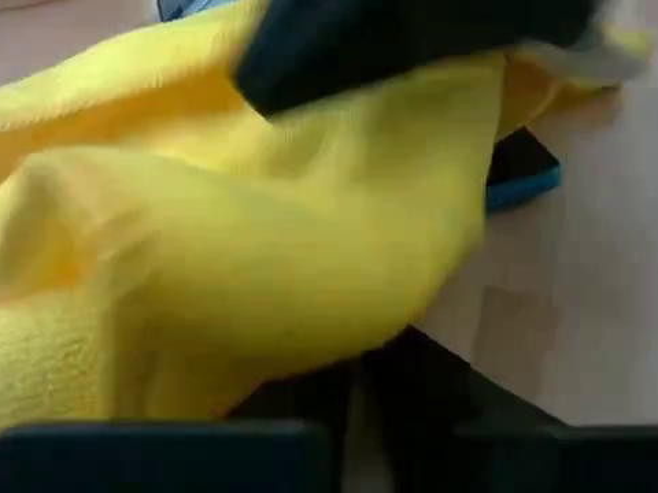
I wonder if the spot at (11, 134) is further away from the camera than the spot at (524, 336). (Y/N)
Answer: Y.
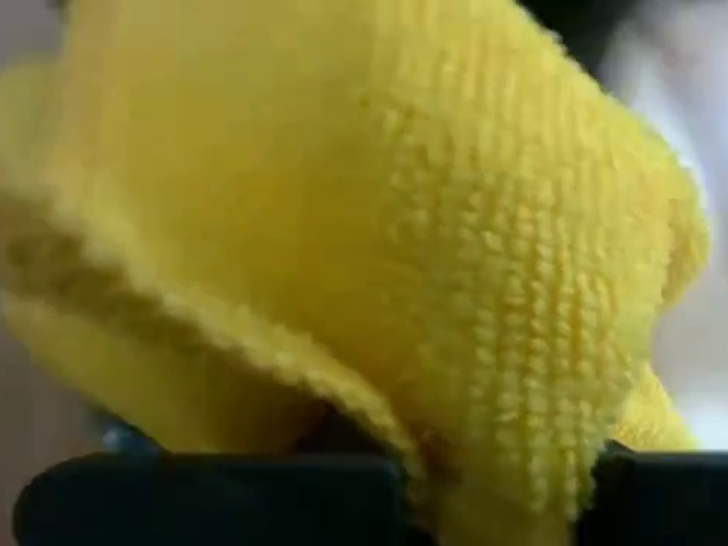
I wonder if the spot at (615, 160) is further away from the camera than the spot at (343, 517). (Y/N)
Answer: Y.
